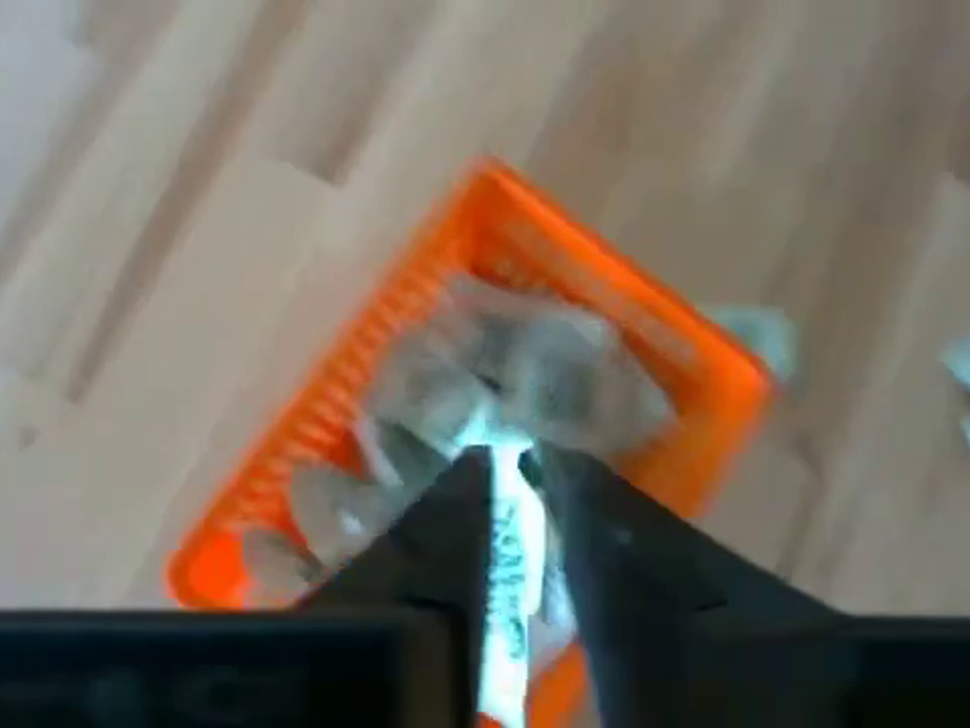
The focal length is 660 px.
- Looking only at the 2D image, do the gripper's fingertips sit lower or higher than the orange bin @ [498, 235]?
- lower
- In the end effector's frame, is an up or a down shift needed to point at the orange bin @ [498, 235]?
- up
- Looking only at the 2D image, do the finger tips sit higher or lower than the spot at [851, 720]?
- higher
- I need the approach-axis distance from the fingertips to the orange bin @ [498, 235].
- 0.125 m
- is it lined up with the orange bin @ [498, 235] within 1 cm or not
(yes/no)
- no
